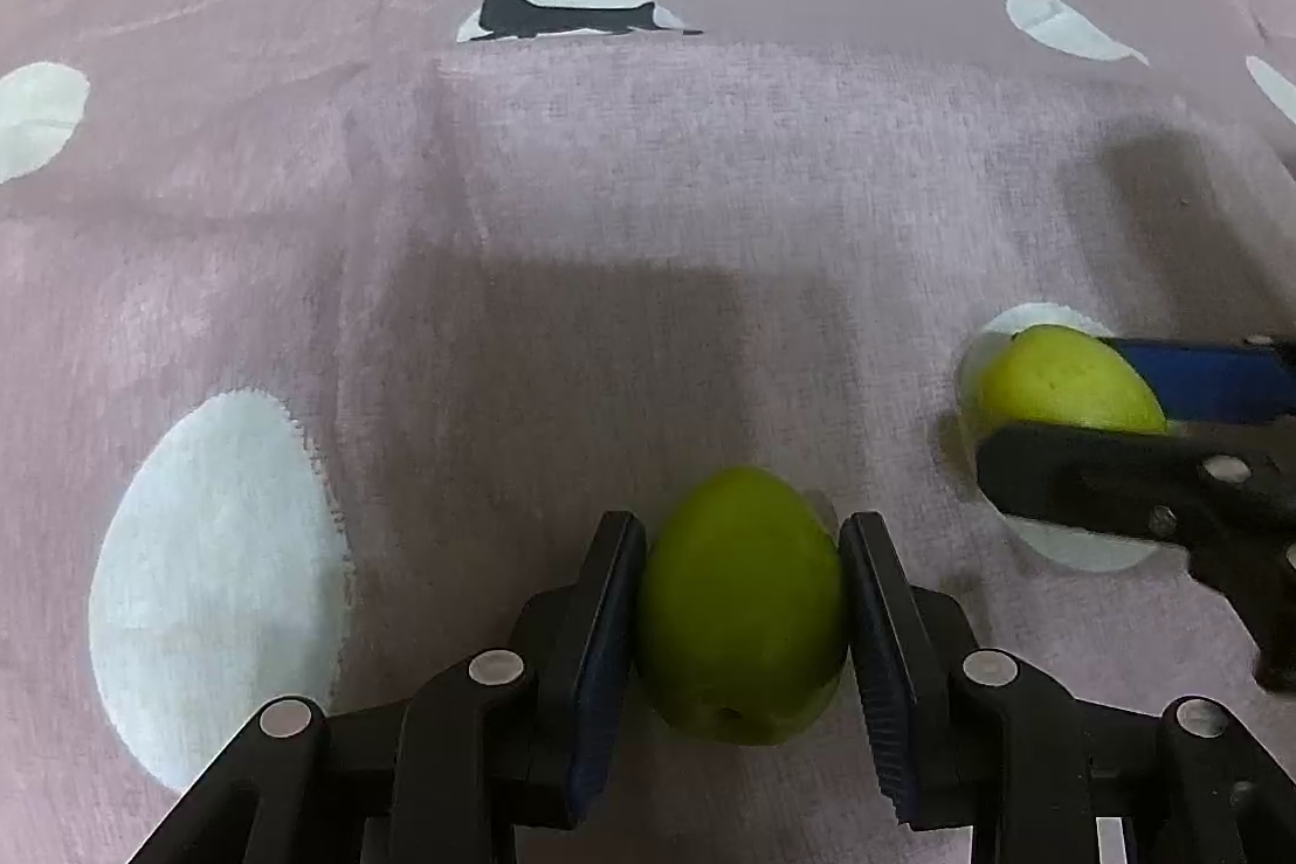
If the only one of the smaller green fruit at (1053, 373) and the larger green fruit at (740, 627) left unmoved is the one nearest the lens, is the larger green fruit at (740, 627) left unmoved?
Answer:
yes
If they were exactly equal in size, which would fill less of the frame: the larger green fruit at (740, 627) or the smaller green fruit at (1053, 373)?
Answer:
the smaller green fruit
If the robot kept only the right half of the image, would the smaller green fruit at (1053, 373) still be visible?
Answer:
yes
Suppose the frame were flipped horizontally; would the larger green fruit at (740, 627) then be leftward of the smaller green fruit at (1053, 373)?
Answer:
no
